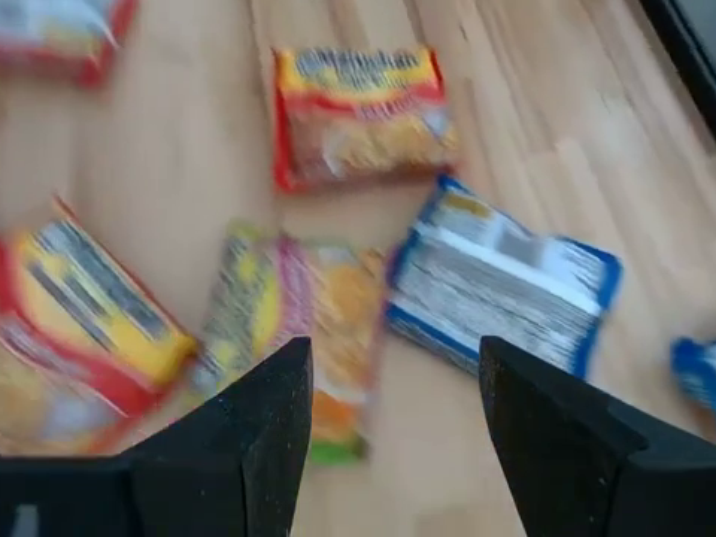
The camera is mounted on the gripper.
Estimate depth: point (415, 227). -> About 323 millimetres
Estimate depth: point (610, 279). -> About 315 millimetres
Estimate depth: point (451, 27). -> About 435 millimetres
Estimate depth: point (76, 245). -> About 273 millimetres
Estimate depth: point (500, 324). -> About 298 millimetres
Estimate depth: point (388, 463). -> About 282 millimetres
